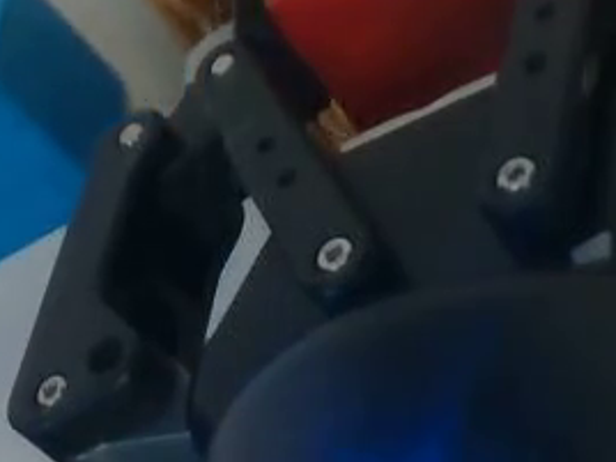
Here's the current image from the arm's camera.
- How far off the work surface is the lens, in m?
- 0.313 meters.
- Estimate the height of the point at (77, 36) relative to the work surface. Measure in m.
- 0.000 meters.
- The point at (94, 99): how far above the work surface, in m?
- 0.018 meters.
